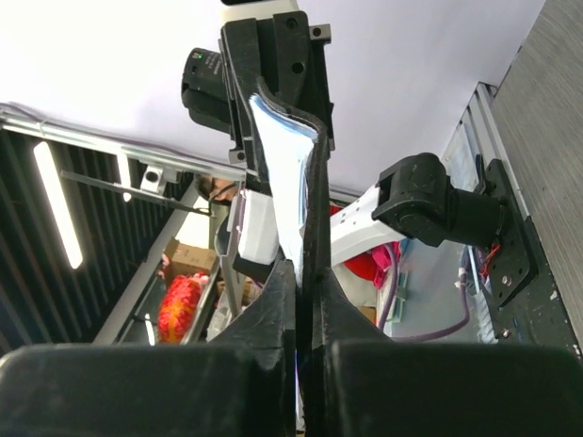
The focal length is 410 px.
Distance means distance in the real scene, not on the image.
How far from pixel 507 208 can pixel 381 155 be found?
371 millimetres

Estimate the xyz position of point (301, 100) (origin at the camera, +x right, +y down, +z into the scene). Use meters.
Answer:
(0.008, -0.080, 0.279)

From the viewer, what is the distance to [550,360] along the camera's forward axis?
0.03m

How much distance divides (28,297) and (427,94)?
10.786 feet

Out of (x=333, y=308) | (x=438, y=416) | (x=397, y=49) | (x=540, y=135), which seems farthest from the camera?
(x=397, y=49)

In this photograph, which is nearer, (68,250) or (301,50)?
(301,50)

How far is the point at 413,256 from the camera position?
0.80 meters

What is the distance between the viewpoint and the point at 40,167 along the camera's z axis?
2.78m

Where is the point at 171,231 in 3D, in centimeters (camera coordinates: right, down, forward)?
(-117.9, 12.7, 412.6)

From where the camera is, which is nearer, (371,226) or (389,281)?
(371,226)

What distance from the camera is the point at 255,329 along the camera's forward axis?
0.09 m

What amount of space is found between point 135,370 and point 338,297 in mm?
78

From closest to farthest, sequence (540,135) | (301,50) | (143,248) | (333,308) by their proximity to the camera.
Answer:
(333,308) < (301,50) < (540,135) < (143,248)

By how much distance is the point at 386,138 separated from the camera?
77.0 centimetres

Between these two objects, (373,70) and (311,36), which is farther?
(373,70)

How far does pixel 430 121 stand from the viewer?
2.394ft

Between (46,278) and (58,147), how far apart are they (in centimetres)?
103.0

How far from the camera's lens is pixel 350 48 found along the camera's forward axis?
66.9 cm

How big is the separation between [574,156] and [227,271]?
0.63 meters

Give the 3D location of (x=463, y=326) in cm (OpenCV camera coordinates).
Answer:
(21.7, 13.5, 49.6)

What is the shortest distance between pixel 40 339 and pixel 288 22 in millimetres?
3805

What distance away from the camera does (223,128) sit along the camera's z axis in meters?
0.39

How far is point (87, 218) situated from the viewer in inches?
138.73
